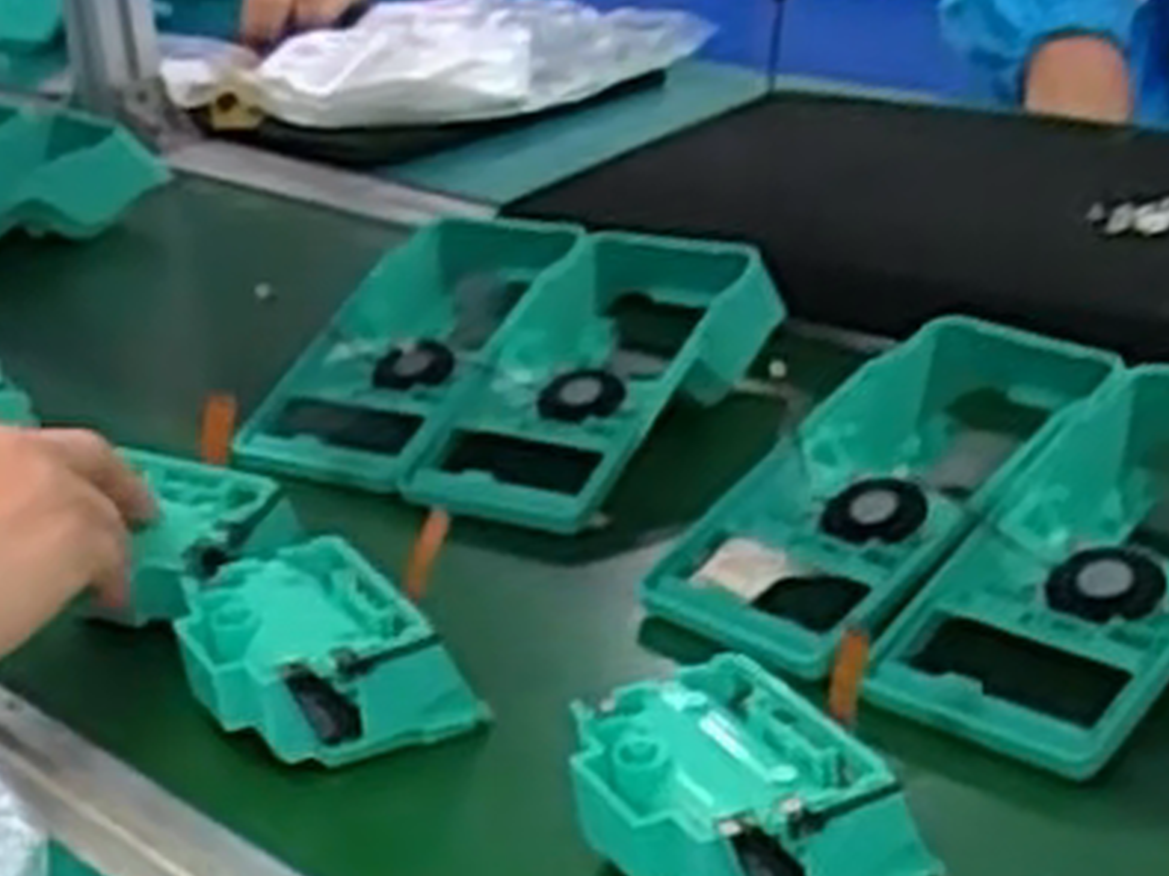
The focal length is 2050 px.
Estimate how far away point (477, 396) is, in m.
0.81
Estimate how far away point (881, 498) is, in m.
0.68
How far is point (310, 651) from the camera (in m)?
0.61
